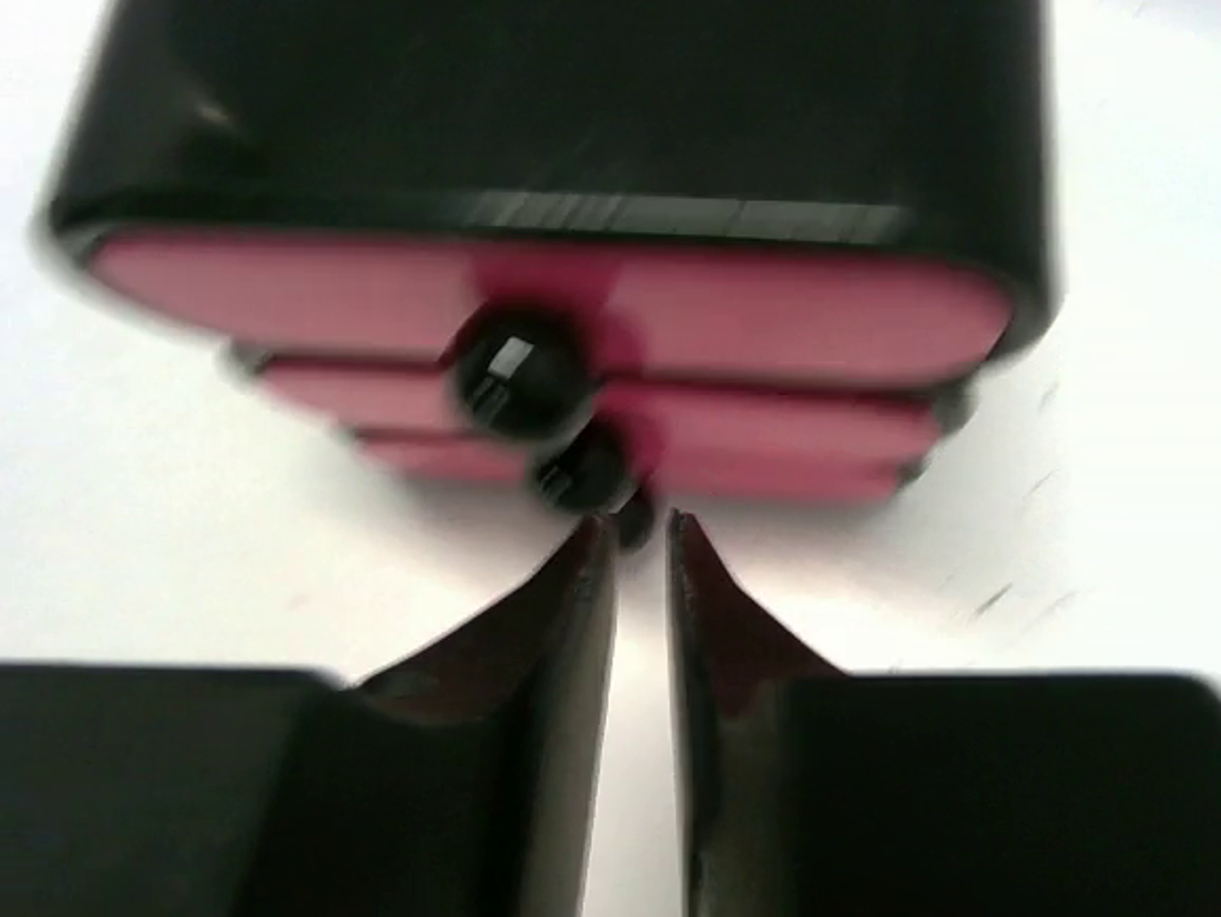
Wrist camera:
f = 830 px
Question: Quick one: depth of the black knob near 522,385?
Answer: 14.8 centimeters

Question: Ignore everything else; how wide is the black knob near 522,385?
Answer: 2.5 centimeters

